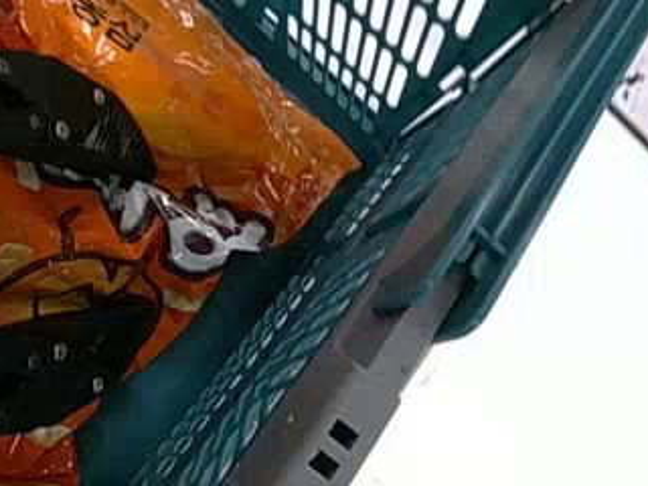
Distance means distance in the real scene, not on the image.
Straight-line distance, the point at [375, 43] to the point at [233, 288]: 15 cm.
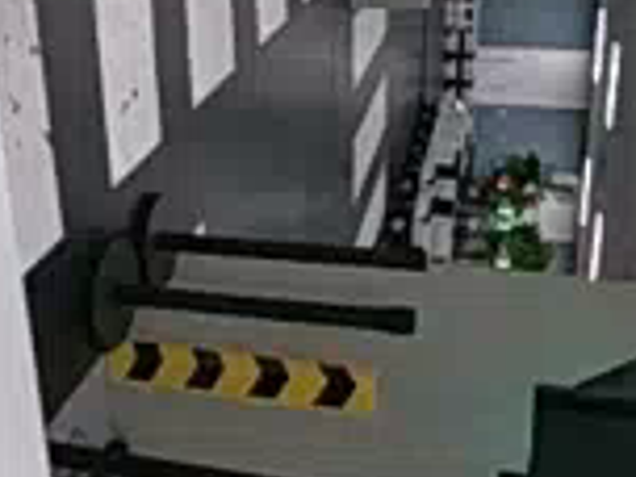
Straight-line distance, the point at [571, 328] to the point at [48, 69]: 171 cm.
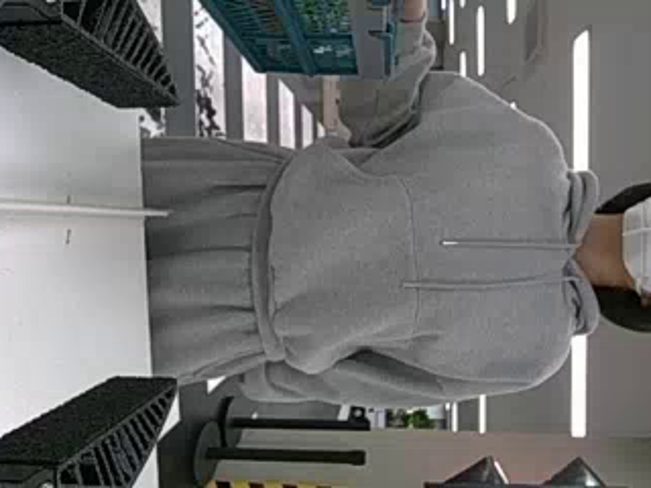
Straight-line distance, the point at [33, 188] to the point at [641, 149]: 342 cm.
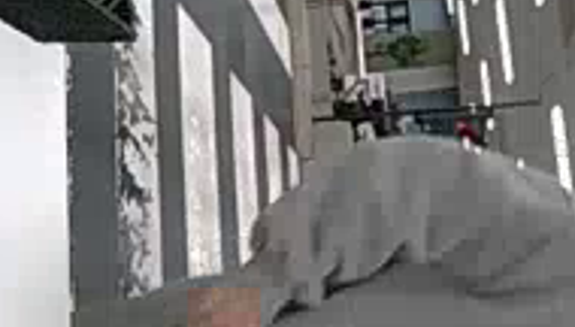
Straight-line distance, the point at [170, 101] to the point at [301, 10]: 402 cm.
